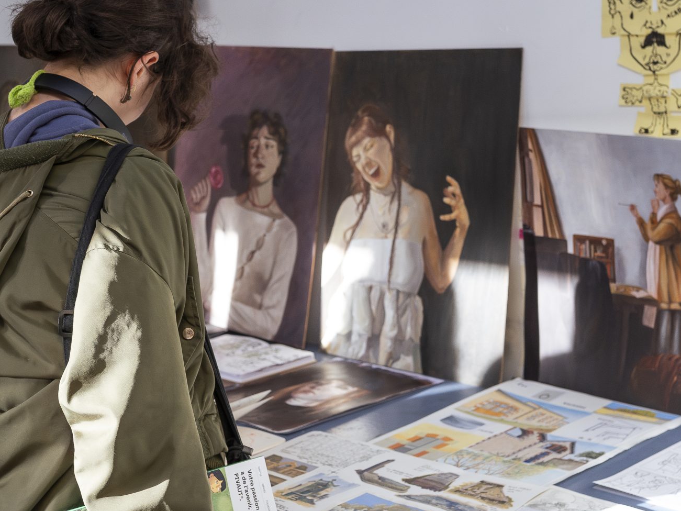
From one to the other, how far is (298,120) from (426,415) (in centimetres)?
80

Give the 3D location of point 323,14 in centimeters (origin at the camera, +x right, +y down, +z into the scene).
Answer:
(-4, -54, 242)

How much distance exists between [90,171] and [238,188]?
4.51ft

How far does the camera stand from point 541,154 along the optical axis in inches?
80.9

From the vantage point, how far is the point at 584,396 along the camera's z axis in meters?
2.04

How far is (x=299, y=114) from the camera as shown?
97.0 inches

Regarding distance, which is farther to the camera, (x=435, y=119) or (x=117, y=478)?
(x=435, y=119)

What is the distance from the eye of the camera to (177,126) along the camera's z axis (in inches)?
60.1

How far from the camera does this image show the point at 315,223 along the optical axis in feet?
8.03

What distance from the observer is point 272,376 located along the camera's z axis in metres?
2.29

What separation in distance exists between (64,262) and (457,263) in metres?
1.11

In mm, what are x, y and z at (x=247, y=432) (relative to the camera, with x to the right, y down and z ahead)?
(-173, 328, 1977)

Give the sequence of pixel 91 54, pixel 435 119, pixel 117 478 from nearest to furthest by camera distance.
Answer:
pixel 117 478 → pixel 91 54 → pixel 435 119

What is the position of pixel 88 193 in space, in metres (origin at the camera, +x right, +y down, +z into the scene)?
(-0.29, -0.07, 1.23)

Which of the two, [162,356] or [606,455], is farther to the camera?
[606,455]

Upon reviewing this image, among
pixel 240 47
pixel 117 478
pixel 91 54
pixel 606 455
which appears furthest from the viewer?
pixel 240 47

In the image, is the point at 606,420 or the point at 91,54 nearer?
the point at 91,54

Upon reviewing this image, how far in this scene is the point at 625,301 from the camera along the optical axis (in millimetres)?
1962

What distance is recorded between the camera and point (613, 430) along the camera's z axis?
6.12ft

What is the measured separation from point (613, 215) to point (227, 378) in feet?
2.87

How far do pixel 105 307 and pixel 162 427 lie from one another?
15 centimetres

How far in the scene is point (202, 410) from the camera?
4.58 feet

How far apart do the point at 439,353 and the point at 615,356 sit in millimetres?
385
